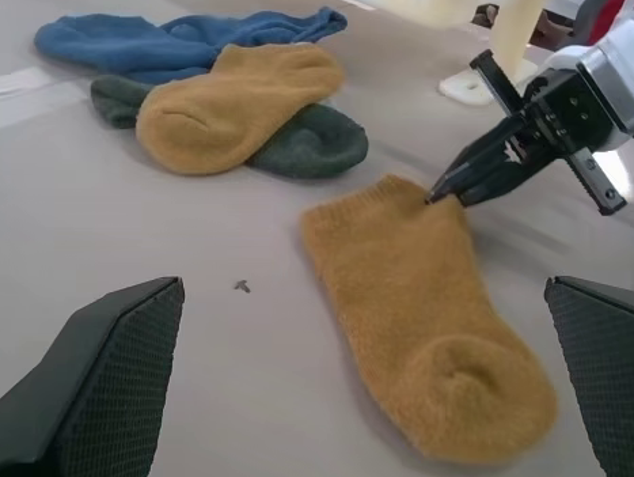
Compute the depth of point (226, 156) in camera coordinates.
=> 30.4 cm.
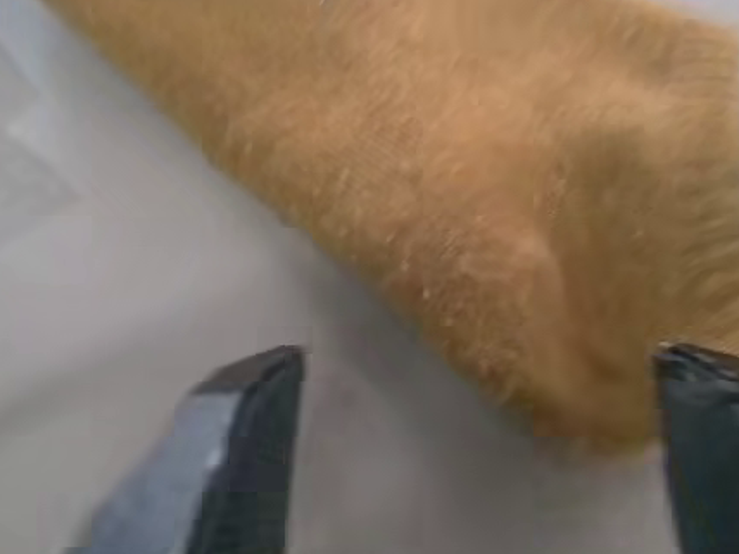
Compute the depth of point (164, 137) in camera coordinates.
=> 13.6 cm.
